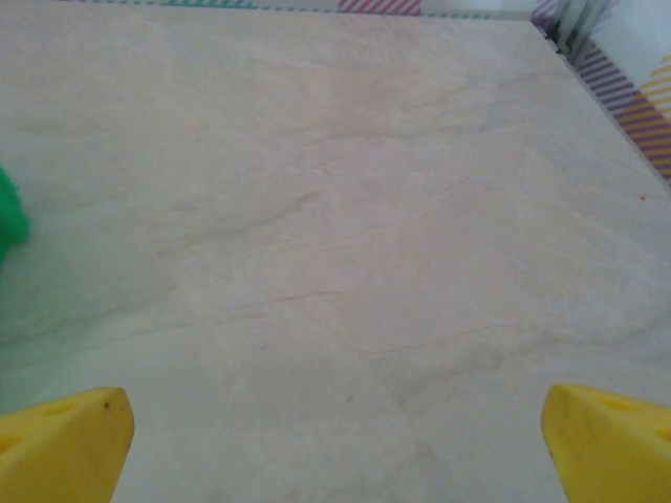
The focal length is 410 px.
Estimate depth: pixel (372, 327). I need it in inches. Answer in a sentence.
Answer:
In camera coordinates, pixel (372, 327) has a depth of 8 in.
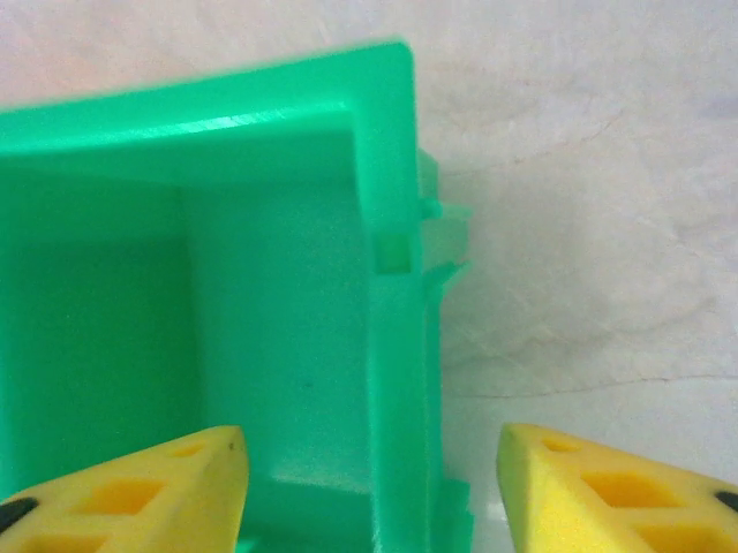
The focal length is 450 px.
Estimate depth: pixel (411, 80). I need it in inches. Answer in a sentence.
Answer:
In camera coordinates, pixel (411, 80) has a depth of 3 in.
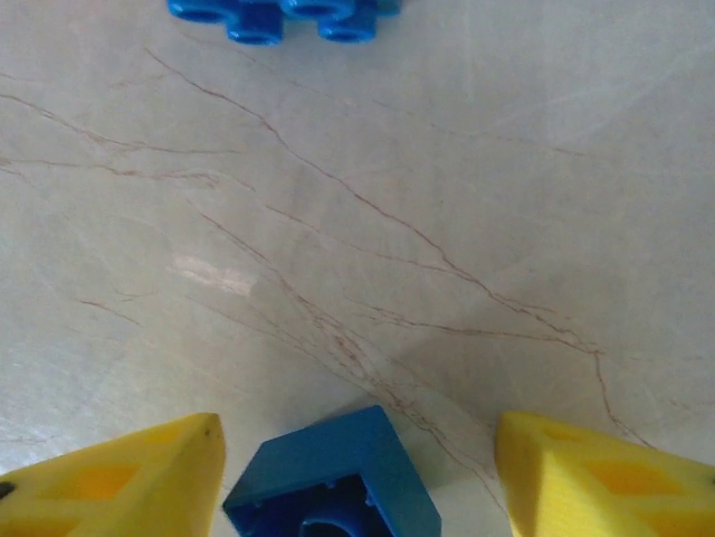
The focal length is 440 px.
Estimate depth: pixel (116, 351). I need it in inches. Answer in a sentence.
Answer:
In camera coordinates, pixel (116, 351) has a depth of 4 in.
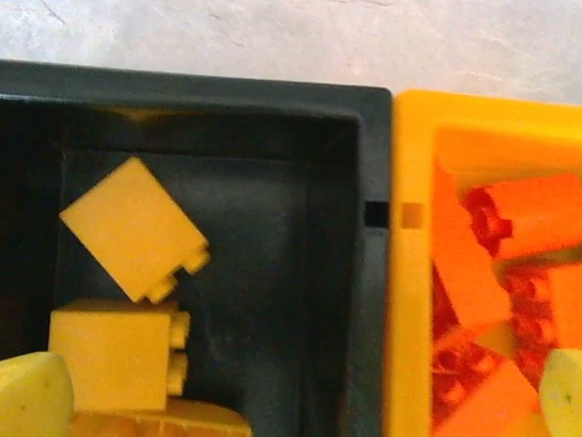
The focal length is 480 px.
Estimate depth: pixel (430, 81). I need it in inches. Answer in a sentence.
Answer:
In camera coordinates, pixel (430, 81) has a depth of 8 in.
